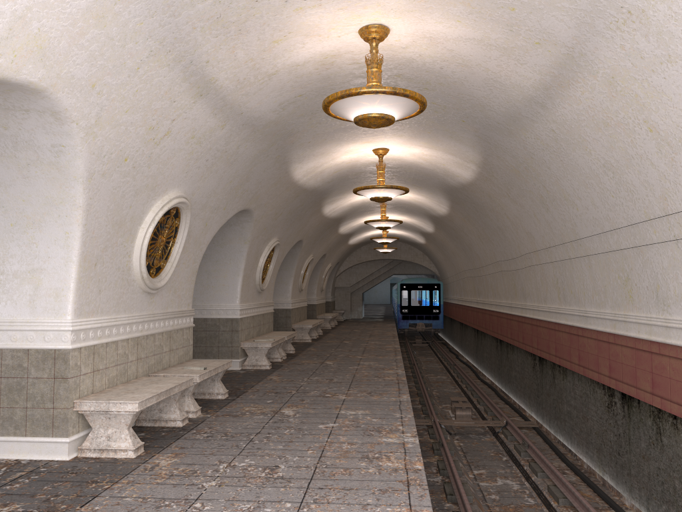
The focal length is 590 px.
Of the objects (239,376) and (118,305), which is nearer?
(118,305)

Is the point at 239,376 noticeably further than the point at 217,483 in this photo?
Yes

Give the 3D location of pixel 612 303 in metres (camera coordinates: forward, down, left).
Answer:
(7.22, 0.57, -3.32)

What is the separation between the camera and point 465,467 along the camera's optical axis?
28.8 feet

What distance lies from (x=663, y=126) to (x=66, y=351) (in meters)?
5.44

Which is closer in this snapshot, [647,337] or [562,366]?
[647,337]

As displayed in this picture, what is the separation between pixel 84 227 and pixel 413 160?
280 inches

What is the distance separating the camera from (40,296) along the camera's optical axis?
5.34 meters

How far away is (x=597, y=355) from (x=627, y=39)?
184 inches

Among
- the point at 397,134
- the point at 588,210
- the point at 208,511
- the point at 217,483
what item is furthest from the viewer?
the point at 397,134

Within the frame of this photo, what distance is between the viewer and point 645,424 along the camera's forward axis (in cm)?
659

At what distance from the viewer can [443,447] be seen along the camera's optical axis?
8.78 m

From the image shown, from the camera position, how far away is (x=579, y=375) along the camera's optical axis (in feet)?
29.0

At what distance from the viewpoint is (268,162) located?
8832 millimetres

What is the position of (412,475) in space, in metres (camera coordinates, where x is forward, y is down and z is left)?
(4.77, 1.77, -0.58)

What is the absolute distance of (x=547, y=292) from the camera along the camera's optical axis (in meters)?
10.1

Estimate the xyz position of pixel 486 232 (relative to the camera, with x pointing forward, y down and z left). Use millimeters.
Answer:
(13440, -538, -3311)

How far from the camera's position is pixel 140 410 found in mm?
5303

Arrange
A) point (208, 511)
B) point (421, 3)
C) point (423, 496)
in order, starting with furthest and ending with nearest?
point (421, 3)
point (423, 496)
point (208, 511)

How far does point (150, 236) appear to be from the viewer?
666cm

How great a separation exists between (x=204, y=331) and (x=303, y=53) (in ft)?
22.1

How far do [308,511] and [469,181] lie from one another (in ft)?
26.5

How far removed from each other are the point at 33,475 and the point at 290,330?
1245 cm
